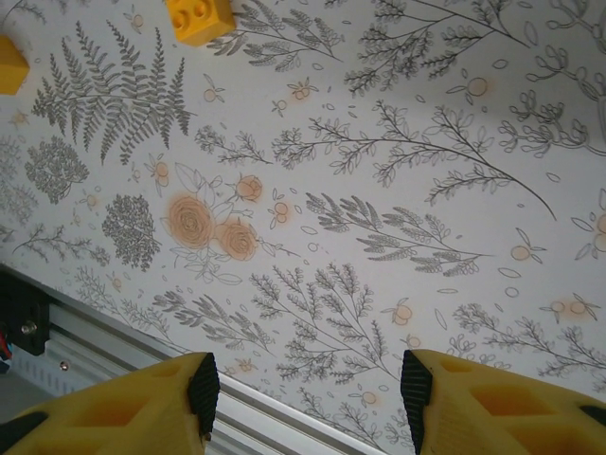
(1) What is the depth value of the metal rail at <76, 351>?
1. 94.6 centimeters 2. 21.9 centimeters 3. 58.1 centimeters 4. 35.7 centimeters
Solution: 4
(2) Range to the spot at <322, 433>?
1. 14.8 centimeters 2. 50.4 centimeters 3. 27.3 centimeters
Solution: 3
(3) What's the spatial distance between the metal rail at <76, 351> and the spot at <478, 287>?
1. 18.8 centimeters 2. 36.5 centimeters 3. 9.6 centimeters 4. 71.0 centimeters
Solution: 2
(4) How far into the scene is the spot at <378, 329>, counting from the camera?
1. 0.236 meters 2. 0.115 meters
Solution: 1
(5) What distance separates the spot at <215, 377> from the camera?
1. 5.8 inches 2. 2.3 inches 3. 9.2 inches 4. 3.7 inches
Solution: 4
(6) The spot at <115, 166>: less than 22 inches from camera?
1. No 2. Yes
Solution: 2
